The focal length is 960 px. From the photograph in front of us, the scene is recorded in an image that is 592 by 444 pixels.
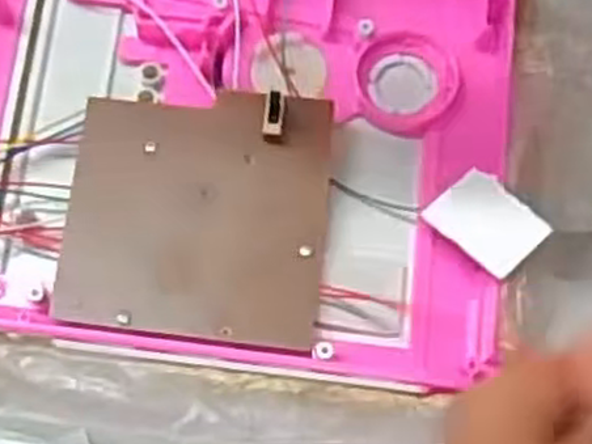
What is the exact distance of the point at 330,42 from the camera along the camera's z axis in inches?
11.69

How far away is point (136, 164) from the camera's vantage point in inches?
10.80

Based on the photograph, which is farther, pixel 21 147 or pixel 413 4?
pixel 413 4

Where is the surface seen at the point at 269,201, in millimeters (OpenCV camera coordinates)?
(-8, -6, 276)

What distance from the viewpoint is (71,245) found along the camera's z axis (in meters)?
0.265

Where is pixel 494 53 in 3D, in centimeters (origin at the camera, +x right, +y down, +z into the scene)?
(6.0, -5.1, 29.8)

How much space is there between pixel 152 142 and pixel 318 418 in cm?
9.2

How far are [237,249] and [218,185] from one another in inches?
0.79

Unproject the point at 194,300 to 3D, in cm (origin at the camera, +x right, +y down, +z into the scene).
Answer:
(-2.8, 2.2, 26.5)

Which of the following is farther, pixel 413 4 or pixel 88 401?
pixel 413 4

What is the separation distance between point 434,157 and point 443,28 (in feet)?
0.135

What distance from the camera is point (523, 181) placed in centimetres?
28.5

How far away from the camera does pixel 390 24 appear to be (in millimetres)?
299

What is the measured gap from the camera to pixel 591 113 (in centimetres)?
28.8

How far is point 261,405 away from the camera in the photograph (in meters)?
0.259

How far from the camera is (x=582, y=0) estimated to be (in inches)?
13.46

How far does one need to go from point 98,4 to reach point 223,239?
8.8 cm

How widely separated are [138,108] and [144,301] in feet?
0.191

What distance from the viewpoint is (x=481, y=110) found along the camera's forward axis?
0.964ft

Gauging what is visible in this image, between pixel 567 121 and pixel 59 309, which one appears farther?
pixel 567 121

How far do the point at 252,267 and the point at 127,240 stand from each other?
3.6 centimetres
